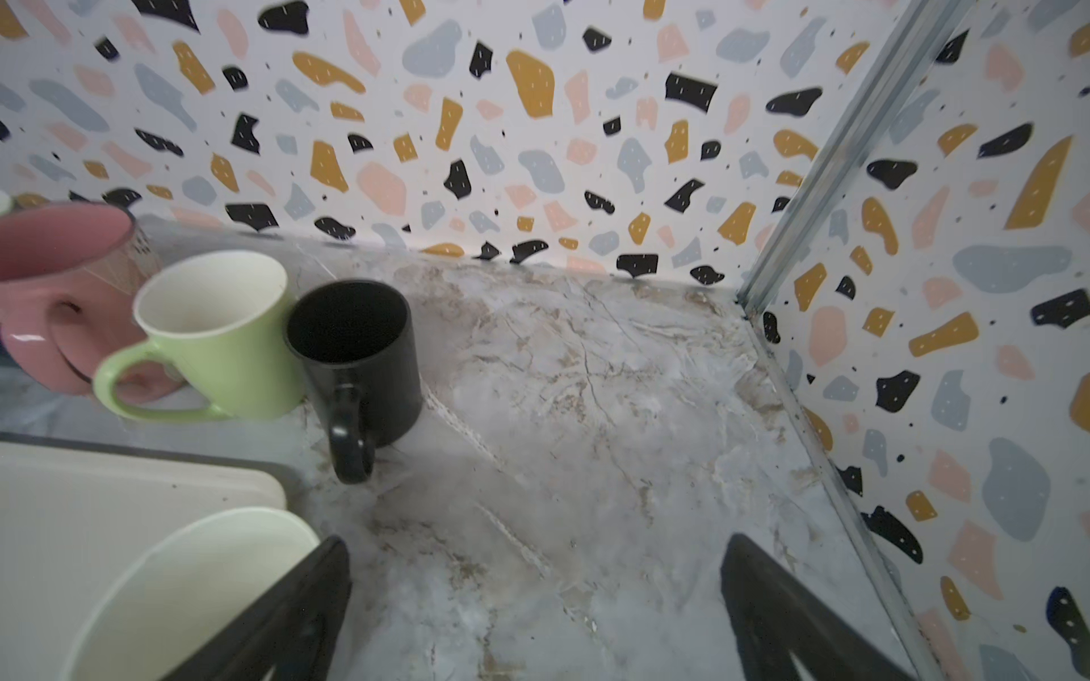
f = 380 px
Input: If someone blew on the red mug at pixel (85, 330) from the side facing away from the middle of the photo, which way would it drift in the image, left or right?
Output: right
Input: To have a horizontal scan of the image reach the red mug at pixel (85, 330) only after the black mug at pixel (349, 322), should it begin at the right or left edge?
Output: right
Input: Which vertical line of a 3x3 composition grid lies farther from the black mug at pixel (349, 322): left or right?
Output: right
